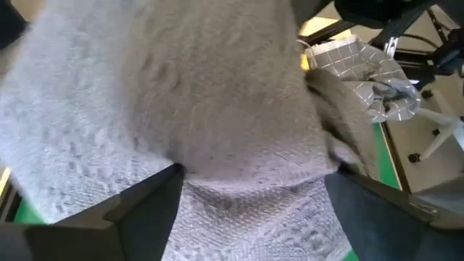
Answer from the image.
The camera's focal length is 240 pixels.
Say the move that gets the fingers lined up with the grey towel at (152,83). Reply in plain English. Answer: To face the grey towel at (152,83) head-on, the hand should translate 0.044 metres to the left and 0.041 metres up.
